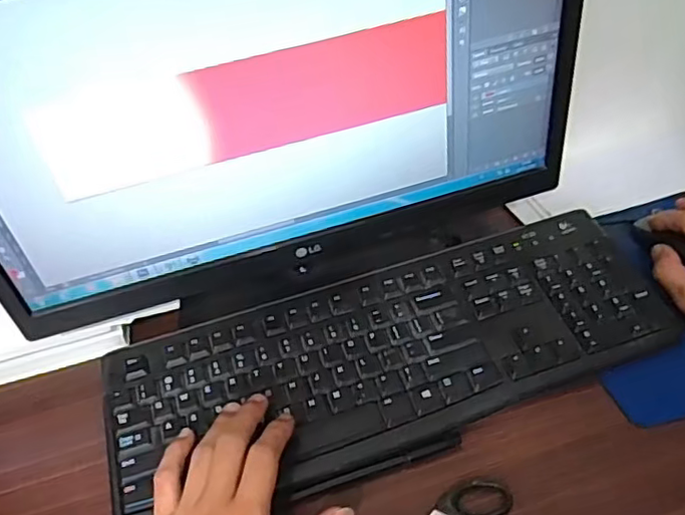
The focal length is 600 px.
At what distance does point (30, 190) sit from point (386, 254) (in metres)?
0.31

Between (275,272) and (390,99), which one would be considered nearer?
(390,99)

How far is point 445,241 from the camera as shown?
0.59 m

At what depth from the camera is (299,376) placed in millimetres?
458

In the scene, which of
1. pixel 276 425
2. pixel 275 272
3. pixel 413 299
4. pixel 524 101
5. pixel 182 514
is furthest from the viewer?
pixel 275 272

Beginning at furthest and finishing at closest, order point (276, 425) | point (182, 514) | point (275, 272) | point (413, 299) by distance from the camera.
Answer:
point (275, 272) → point (413, 299) → point (276, 425) → point (182, 514)

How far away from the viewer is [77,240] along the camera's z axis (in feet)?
1.36

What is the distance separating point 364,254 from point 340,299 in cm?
8.5

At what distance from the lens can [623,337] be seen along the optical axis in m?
0.47

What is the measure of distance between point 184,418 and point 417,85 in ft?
0.96

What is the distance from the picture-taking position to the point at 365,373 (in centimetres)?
45.8

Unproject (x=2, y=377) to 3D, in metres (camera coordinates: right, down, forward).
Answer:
(-0.292, 0.104, 0.516)

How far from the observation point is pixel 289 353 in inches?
18.62

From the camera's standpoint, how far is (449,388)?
0.44 meters

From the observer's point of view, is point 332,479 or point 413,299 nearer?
point 332,479

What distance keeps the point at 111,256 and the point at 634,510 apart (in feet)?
1.29

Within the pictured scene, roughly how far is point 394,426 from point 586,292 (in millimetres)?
195

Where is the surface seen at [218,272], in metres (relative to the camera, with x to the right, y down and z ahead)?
(-0.114, 0.014, 0.555)

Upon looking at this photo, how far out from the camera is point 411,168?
45.9 centimetres

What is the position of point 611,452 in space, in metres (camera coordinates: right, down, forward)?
(0.186, 0.135, 0.413)

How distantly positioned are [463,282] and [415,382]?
0.338 ft

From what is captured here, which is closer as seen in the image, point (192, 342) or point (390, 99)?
point (390, 99)

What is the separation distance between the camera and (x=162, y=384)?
1.519 feet
